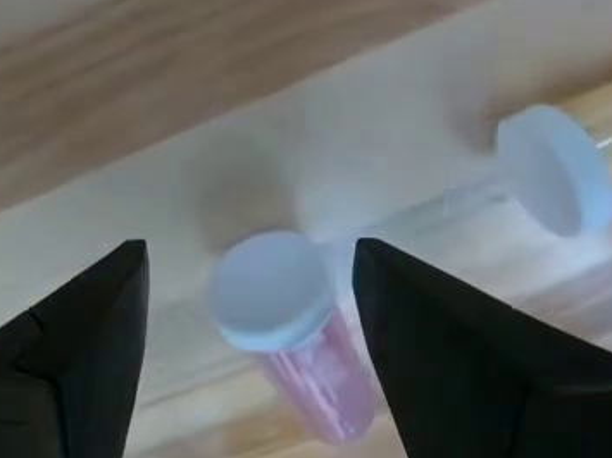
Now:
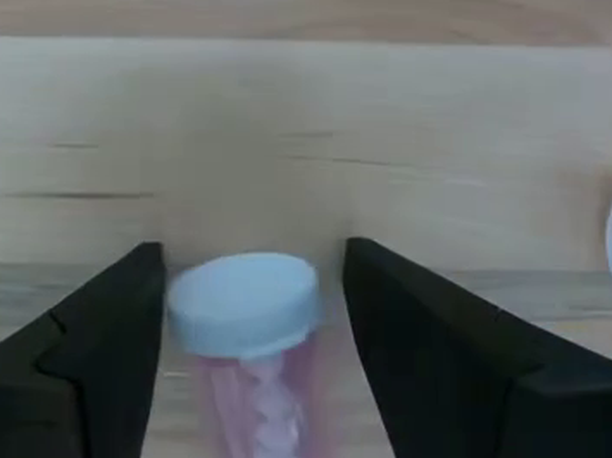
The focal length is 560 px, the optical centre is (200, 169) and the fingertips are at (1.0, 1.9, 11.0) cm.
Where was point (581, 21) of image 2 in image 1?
[419, 0]
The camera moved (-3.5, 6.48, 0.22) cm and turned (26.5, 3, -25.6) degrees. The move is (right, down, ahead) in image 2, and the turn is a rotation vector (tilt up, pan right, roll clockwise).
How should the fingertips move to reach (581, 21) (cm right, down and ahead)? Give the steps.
Match in image 1: (419, 0)
Lens distortion: small
Without the rotation = (419, 0) rotated by (-26.5, -3, 25.6) degrees = (381, 361)
Parallax in y = 361 − 21 = 340 px
Pixels from centre = 361 − 169 = 192 px
Depth = (focal length × move down − pixels from centre × move ahead) ÷ parallax = (560 × 6.48 − 192 × 0.22) ÷ 340 = (3628.8 − 42.24) ÷ 340 = 3586.56 ÷ 340 = 10.5 cm
Right of the camera = (x − centre x) × depth ÷ focal length = (581 − 200) × 10.5 ÷ 560 = 7.1 cm
Down from the camera = (y − centre y) × depth ÷ focal length = (21 − 169) × 10.5 ÷ 560 = -2.8 cm
Offset = (right, down, depth) − fingertips = (7.1, -2.8, 10.5) − (1.0, 1.9, 11.0) = (6.1, -4.7, -0.5) cm
Is that point where the fingertips would close? no
